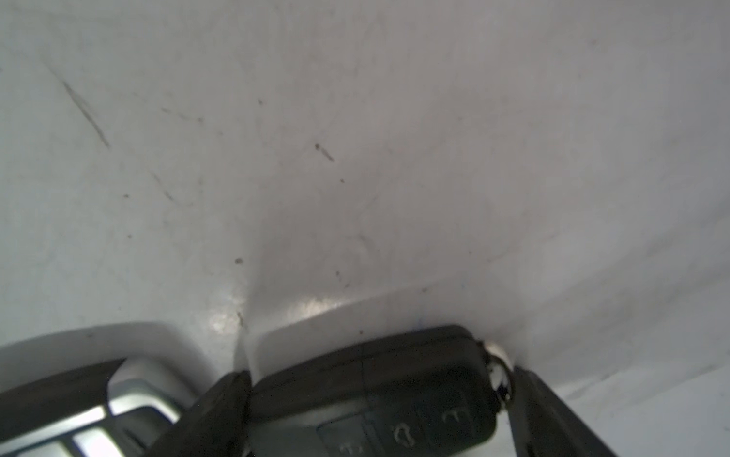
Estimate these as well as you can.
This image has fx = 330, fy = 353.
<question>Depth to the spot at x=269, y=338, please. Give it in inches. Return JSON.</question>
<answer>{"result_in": 3.7}</answer>
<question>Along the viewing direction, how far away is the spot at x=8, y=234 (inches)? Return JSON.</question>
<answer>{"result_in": 3.3}</answer>
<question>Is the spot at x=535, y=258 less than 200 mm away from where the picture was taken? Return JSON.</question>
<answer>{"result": true}</answer>
